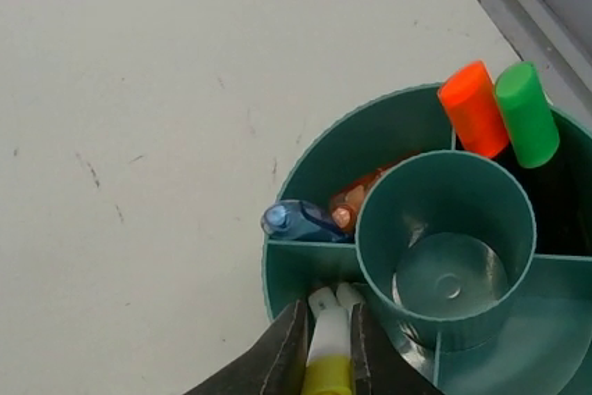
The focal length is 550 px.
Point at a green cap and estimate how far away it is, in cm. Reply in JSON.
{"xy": [527, 114], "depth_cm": 18.7}
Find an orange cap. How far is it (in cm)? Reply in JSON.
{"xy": [469, 100], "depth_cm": 19.5}
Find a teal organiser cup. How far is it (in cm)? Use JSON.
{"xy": [539, 334], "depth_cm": 26.4}
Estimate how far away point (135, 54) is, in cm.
38.5
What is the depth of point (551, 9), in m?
0.368
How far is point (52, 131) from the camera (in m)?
0.381
